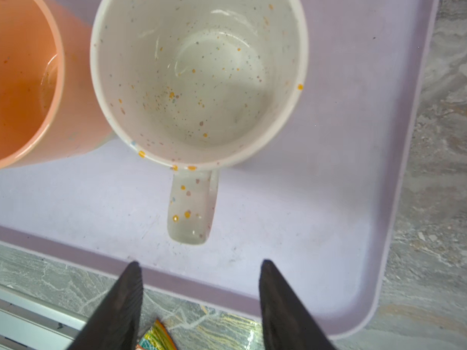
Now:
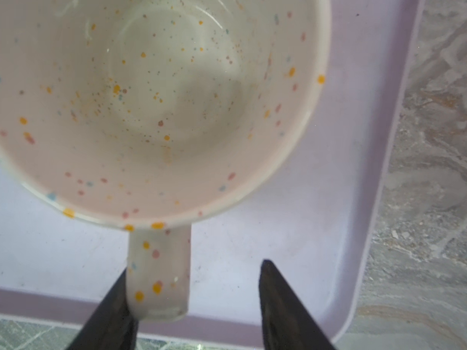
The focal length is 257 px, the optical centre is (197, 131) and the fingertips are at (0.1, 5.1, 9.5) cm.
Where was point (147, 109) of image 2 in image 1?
[192, 112]
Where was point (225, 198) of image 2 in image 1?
[234, 156]
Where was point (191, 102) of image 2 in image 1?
[226, 109]
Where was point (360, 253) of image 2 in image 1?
[382, 250]
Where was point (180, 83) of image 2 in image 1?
[219, 94]
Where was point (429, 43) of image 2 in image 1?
[447, 60]
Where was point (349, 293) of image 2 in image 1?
[372, 289]
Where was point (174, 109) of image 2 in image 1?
[212, 113]
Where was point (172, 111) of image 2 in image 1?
[210, 114]
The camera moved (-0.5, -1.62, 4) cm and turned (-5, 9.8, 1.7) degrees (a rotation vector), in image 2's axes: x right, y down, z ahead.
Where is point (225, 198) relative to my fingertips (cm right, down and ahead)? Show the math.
Match in image 1: (234, 156)
Lens distortion: small
With the camera's turn undone = (234, 156) rotated by (5, -9.8, -1.7) degrees = (190, 133)
Shift in y = 133 - 198 = -65 px
Pixels from centre = 133 - 131 = 2 px
Depth = (focal length * move down - pixels from centre * move ahead) / shift = (257 * (-1.62) - 2 * 4) / (-65) = (-416.34 - 8) / (-65) = -424.34 / (-65) = 6.5 cm
Right of the camera = (x - centre x) * depth / focal length = (225 - 197) * 6.5 / 257 = 0.7 cm
Down from the camera = (y - centre y) * depth / focal length = (198 - 131) * 6.5 / 257 = 1.7 cm
From the fingertips = (right, down, depth) - fingertips = (0.7, 1.7, 6.5) - (0.1, 5.1, 9.5) = (0.6, -3.4, -3.0) cm
Would the fingertips close on that exact spot? no
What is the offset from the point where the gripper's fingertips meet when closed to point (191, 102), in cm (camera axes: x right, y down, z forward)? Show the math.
Match in image 1: (226, 109)
Lens distortion: small
With the camera's turn undone = (226, 109) rotated by (5, -9.8, -1.7) degrees = (181, 86)
Shift in y = 86 - 102 = -16 px
Pixels from centre = 86 - 131 = -45 px
Depth = (focal length * move down - pixels from centre * move ahead) / shift = (257 * (-1.62) - (-45) * 4) / (-16) = (-416.34 - (-180)) / (-16) = -236.34 / (-16) = 14.8 cm
Right of the camera: about -0.3 cm
Down from the camera: about -1.5 cm
From the fingertips = (right, down, depth) - fingertips = (-0.3, -1.5, 14.8) - (0.1, 5.1, 9.5) = (-0.4, -6.6, 5.3) cm
Would the fingertips close on that exact spot? no
